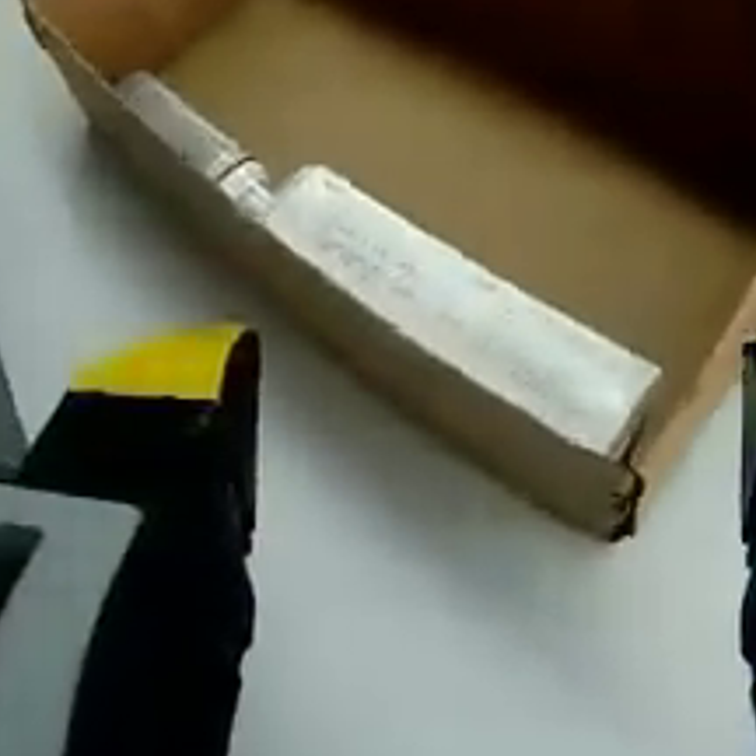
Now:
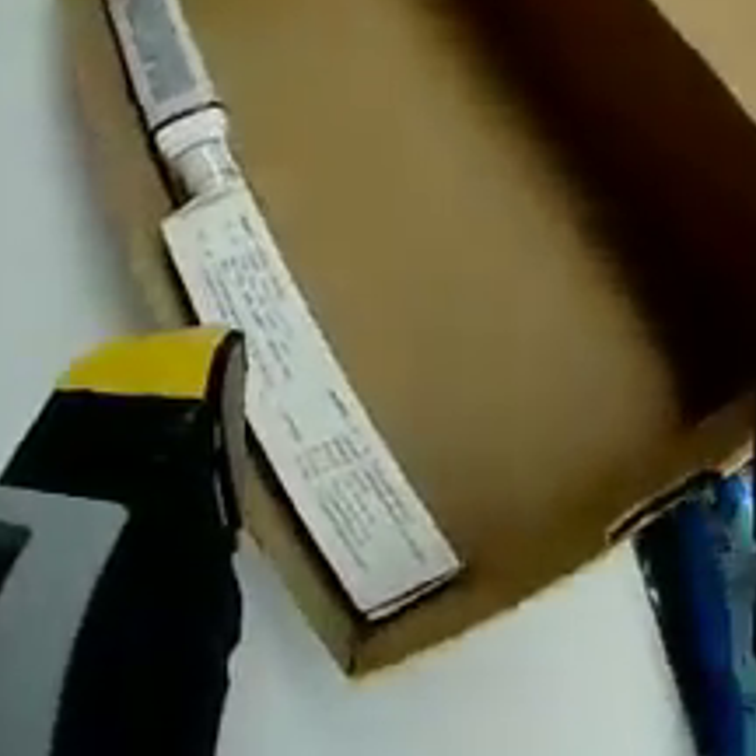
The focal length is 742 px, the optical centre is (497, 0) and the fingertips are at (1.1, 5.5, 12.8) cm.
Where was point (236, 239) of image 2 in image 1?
[332, 199]
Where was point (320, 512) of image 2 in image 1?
[513, 381]
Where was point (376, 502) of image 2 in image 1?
[562, 350]
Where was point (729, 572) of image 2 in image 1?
out of view
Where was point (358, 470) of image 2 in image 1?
[530, 329]
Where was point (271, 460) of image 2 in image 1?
[447, 360]
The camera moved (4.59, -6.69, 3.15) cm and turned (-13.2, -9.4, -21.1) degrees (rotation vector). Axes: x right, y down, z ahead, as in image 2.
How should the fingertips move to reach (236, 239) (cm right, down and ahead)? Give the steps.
Same point in image 1: (332, 199)
Lens distortion: large, but it mostly cancels out here
Without the rotation = (332, 199) rotated by (13.2, 9.4, 21.1) degrees = (430, -23)
Disparity in y = -23 - 239 = -262 px
Pixels from centre = -23 - 0 = -23 px
Depth = (focal length * move down - pixels from centre * move ahead) / disparity = (742 * (-6.69) - (-23) * 3.15) / (-262) = (-4963.98 - (-72.45)) / (-262) = -4891.53 / (-262) = 18.7 cm
Right of the camera: about -7.2 cm
Down from the camera: about 6.6 cm
Offset = (right, down, depth) - fingertips = (-7.2, 6.6, 18.7) - (1.1, 5.5, 12.8) = (-8.3, 1.1, 5.9) cm
Between the fingers? no
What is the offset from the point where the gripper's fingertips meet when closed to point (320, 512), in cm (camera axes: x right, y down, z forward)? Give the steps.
Same point in image 1: (513, 381)
Lens distortion: too large to triangulate
Depth by eye: about 13.8 cm
Right of the camera: about -4.1 cm
Down from the camera: about 11.8 cm
Offset = (right, down, depth) - fingertips = (-4.1, 11.8, 13.8) - (1.1, 5.5, 12.8) = (-5.2, 6.3, 1.0) cm
Between the fingers? no
